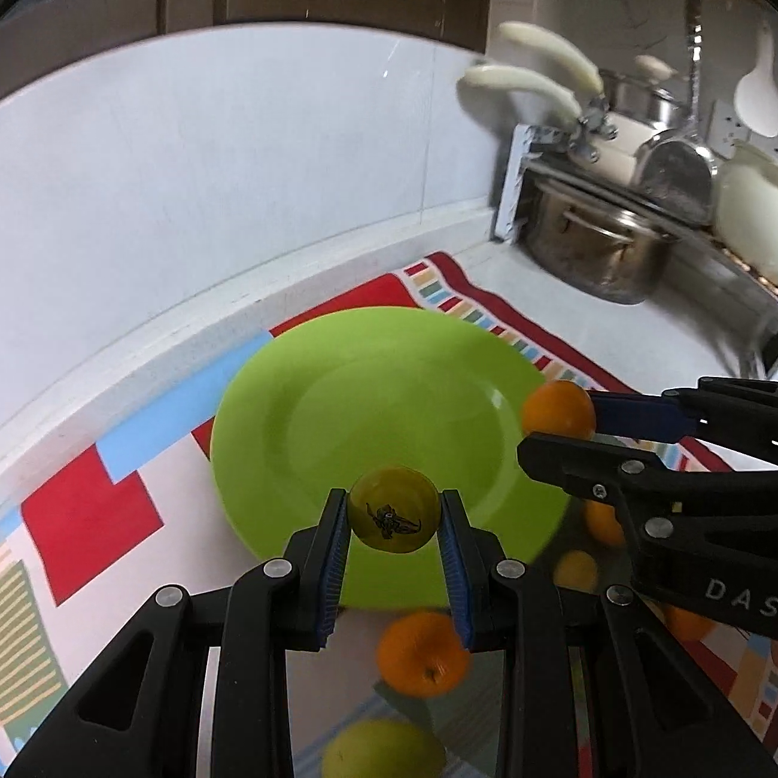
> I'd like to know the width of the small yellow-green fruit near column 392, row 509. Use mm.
Around 29 millimetres, I'd say.
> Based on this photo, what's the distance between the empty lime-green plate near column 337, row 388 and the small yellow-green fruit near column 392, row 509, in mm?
Best guess: 157 millimetres.
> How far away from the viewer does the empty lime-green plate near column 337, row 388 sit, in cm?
I'd estimate 25.1 centimetres.
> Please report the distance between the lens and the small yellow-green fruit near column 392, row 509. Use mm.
It's 105 millimetres away.
